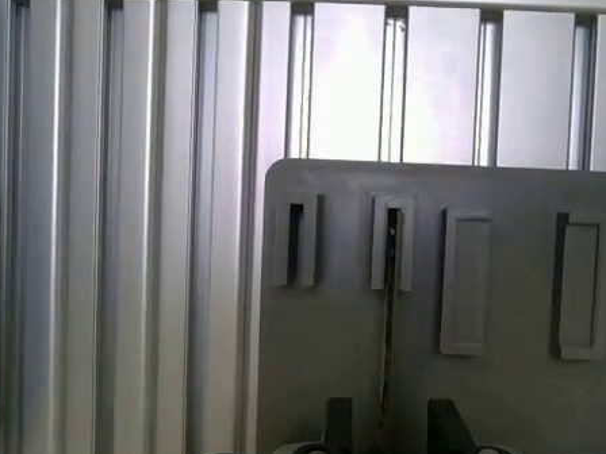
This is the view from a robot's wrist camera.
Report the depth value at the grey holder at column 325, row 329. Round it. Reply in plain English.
The camera sees the grey holder at column 325, row 329 at a depth of 22cm.

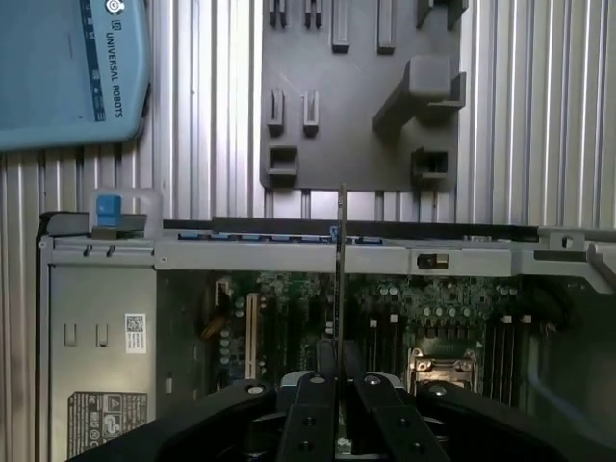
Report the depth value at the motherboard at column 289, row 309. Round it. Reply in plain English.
The camera sees the motherboard at column 289, row 309 at a depth of 39cm.

